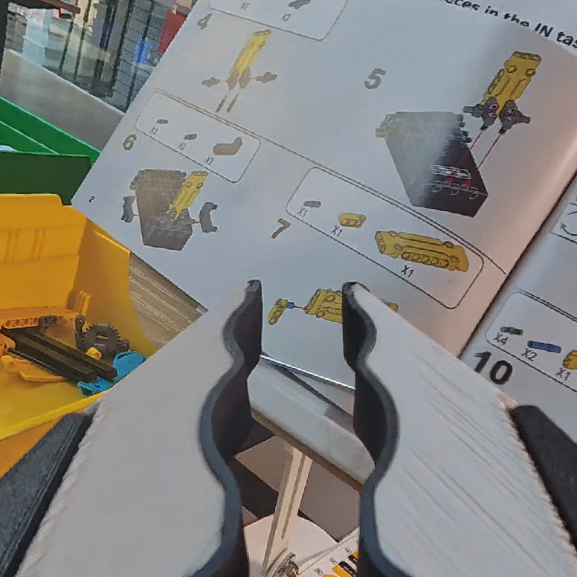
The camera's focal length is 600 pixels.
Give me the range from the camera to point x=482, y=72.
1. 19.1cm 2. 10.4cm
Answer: 1.
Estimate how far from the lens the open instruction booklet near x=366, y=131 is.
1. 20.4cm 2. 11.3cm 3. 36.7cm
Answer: 1.
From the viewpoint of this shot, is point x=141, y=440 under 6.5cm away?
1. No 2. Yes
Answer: 1.
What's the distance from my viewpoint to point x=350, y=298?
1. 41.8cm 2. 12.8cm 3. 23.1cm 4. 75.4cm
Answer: 2.
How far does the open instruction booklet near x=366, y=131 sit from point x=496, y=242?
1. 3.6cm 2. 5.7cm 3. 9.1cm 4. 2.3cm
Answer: 2.
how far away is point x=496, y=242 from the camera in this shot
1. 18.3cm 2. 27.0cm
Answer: 1.
